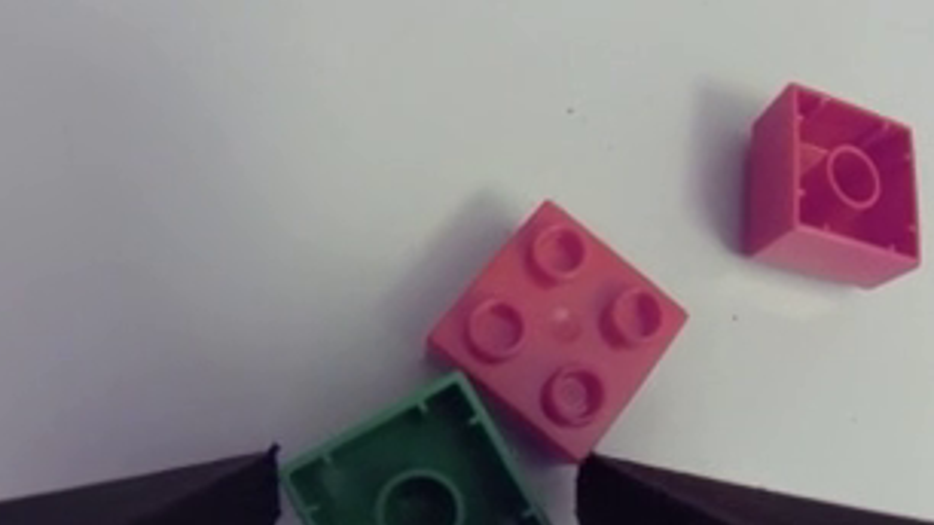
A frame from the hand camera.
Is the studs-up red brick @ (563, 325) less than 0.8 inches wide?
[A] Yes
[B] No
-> [B] No
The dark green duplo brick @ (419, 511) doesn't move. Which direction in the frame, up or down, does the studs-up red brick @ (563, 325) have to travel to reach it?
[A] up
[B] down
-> [B] down
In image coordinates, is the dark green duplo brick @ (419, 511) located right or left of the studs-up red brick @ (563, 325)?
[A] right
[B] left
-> [B] left
